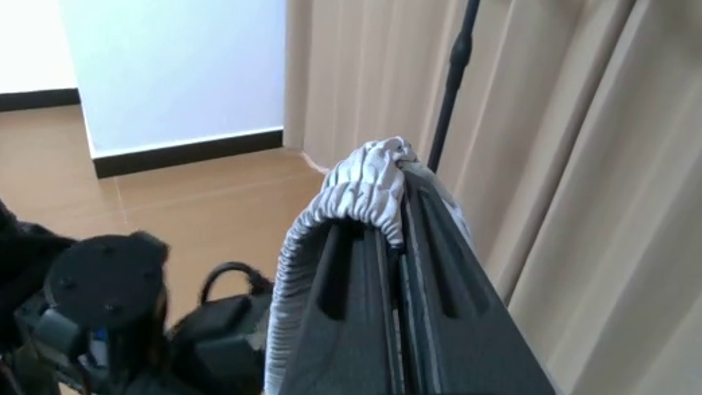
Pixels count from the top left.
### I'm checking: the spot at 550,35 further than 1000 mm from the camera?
No.

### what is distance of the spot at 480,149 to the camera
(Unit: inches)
39.5

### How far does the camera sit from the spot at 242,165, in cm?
185.4

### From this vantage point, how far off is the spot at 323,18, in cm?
132.7

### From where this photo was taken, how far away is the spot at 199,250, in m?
1.457

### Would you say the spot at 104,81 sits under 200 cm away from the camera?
Yes.

